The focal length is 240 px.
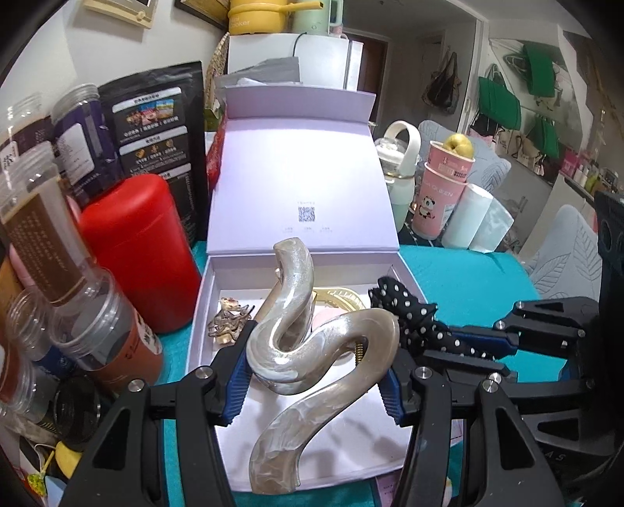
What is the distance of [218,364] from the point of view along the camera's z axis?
3.24 inches

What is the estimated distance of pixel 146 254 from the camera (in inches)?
6.61

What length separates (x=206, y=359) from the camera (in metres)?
0.19

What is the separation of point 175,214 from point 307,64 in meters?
0.84

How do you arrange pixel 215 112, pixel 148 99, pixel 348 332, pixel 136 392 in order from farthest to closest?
pixel 215 112 → pixel 148 99 → pixel 348 332 → pixel 136 392

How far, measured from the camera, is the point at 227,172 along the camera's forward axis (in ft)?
0.89

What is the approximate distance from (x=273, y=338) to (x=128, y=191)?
18.3cm

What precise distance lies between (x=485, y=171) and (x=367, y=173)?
0.42m

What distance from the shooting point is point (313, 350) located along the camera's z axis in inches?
3.54

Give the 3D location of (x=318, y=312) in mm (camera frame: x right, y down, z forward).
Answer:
(9, 52, 254)

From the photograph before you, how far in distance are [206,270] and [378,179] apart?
0.24m

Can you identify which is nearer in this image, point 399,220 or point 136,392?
point 136,392

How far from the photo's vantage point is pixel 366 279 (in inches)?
11.74

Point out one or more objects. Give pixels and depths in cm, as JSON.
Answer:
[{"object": "open lilac box", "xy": [296, 175], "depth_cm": 28.2}]

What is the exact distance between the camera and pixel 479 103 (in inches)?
44.00

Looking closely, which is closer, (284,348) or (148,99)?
(284,348)

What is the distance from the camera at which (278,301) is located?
10.4cm

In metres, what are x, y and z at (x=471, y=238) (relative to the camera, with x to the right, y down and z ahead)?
(0.310, -0.049, 0.384)
